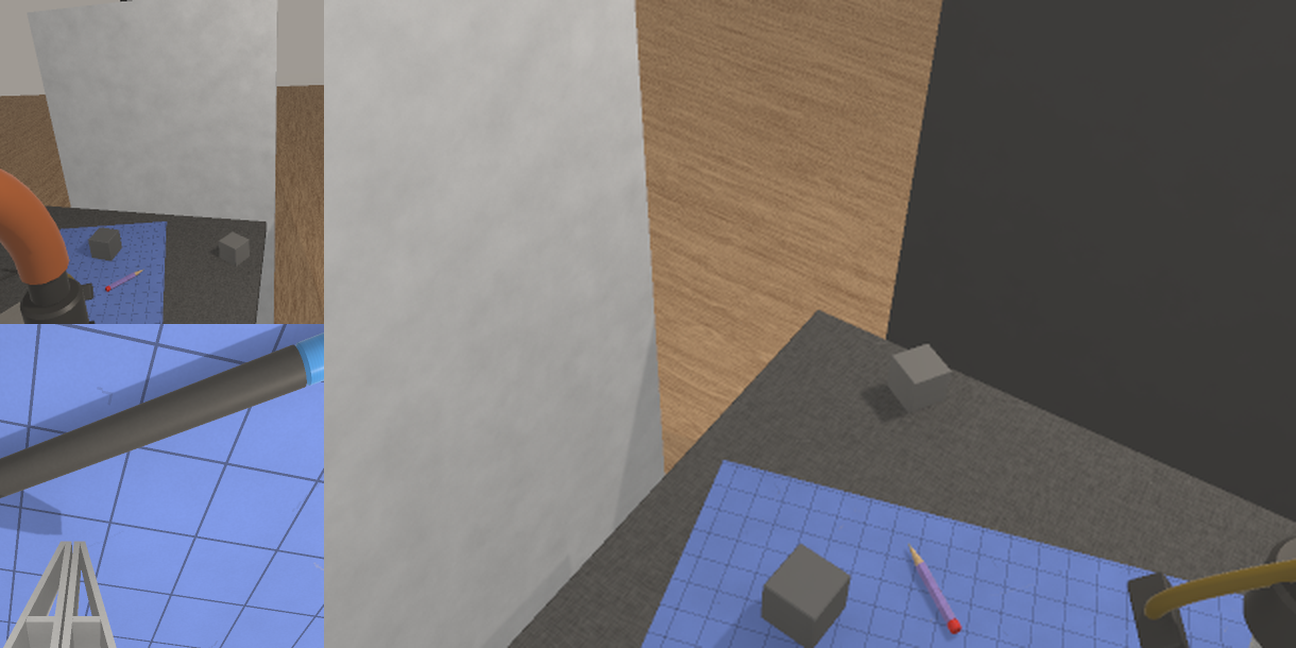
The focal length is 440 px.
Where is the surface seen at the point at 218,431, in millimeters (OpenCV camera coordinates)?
(14, -13, 114)

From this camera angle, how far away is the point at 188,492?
123 millimetres

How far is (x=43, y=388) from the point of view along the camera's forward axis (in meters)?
0.103

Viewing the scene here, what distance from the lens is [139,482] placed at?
0.394 feet

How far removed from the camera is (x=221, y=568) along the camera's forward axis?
0.463 feet

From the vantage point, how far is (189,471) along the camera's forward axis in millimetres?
119

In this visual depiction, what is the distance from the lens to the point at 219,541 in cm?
13.4

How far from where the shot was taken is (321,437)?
11.7 cm

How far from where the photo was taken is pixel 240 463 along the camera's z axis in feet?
0.392

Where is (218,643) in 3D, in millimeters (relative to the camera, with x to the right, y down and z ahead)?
(21, 58, 163)

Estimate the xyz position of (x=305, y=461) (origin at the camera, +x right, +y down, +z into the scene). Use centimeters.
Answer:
(3.7, -0.6, 12.1)

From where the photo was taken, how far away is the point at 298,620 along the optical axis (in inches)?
6.24
